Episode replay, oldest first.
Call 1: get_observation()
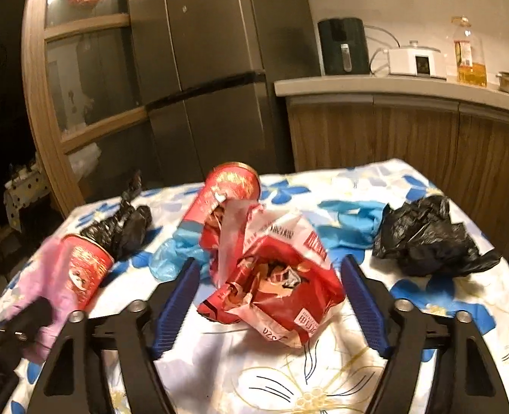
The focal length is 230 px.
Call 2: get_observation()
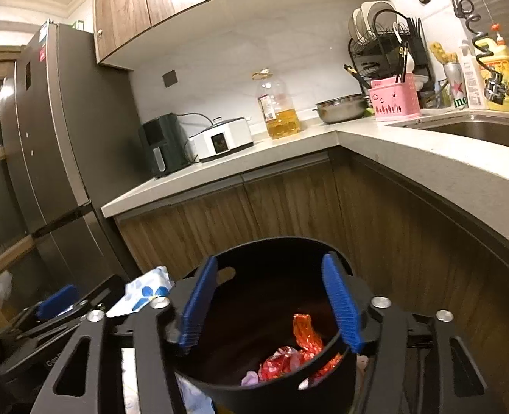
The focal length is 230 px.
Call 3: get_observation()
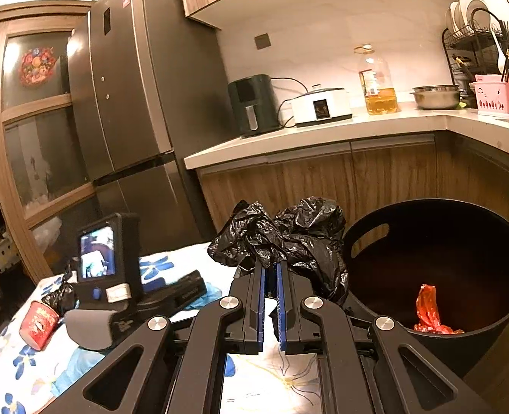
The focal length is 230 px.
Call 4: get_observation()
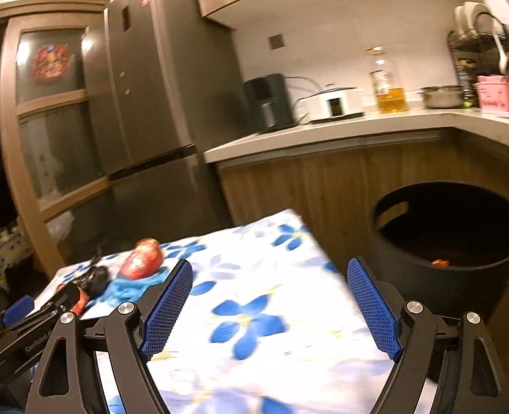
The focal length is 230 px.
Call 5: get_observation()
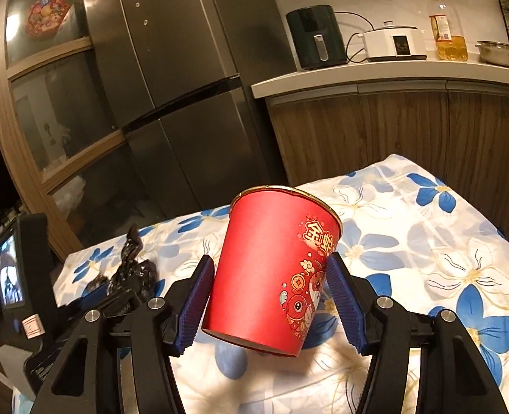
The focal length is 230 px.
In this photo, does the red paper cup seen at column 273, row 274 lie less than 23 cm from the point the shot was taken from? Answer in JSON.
{"answer": true}

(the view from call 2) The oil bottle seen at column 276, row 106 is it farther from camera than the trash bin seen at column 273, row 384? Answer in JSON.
{"answer": true}

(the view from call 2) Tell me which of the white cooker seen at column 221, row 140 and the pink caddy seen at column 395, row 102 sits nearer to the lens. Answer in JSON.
{"answer": "pink caddy"}

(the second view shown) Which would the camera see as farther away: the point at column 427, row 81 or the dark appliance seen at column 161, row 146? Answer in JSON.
{"answer": "dark appliance seen at column 161, row 146"}

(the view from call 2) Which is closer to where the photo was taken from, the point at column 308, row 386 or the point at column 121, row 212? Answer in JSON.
{"answer": "point at column 308, row 386"}

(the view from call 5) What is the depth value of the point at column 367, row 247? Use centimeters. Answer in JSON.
{"answer_cm": 21.4}

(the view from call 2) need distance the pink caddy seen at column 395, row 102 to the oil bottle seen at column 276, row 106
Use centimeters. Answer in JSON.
{"answer_cm": 57.0}

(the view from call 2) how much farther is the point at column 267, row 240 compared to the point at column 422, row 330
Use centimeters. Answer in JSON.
{"answer_cm": 26.7}

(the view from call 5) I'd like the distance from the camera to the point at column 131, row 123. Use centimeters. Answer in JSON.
{"answer_cm": 91.7}

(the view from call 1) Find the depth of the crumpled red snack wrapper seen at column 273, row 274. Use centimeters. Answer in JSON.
{"answer_cm": 12.7}

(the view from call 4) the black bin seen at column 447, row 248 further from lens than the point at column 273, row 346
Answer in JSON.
{"answer": true}

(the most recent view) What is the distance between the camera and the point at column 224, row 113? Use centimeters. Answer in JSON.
{"answer_cm": 68.4}

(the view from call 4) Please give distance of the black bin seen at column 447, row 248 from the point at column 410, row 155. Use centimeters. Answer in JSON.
{"answer_cm": 46.8}

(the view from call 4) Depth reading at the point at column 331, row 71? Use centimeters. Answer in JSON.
{"answer_cm": 107.9}

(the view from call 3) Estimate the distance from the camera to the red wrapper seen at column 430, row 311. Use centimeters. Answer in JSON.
{"answer_cm": 26.7}

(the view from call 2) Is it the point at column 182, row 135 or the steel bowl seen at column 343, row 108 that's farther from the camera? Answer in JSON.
{"answer": "point at column 182, row 135"}

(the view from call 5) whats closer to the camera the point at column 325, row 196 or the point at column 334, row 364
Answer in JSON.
{"answer": "point at column 334, row 364"}

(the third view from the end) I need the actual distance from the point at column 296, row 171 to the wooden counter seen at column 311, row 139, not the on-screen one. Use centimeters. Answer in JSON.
{"answer_cm": 12.9}

